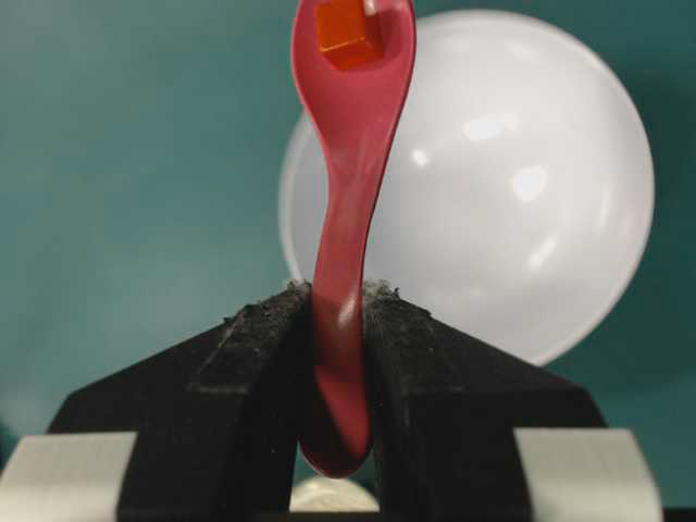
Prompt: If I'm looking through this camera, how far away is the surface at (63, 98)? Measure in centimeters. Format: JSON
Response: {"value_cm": 47.1}

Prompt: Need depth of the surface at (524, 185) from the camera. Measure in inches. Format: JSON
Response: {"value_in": 12.8}

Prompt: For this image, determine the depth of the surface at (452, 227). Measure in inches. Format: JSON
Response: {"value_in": 13.2}

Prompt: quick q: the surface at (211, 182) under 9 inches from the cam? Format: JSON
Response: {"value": false}

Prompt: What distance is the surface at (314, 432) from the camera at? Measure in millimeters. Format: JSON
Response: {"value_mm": 153}

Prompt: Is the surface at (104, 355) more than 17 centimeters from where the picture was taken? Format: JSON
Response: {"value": true}

